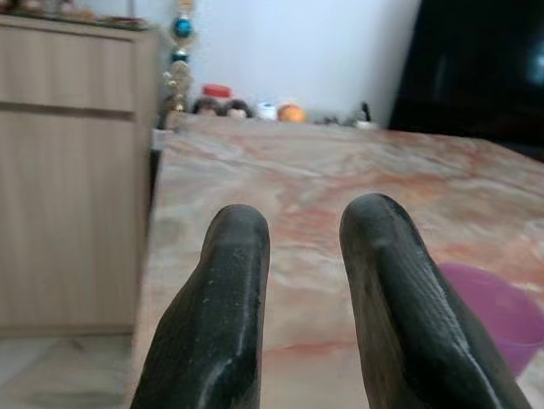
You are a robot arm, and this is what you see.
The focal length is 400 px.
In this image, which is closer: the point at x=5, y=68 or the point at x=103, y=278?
The point at x=5, y=68

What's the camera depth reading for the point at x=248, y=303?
Around 6.7 cm

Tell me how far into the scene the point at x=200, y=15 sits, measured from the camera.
Around 129.7 cm

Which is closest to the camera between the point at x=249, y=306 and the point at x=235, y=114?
The point at x=249, y=306

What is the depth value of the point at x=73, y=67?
Around 82.8 cm

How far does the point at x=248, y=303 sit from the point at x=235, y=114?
Around 131.5 cm

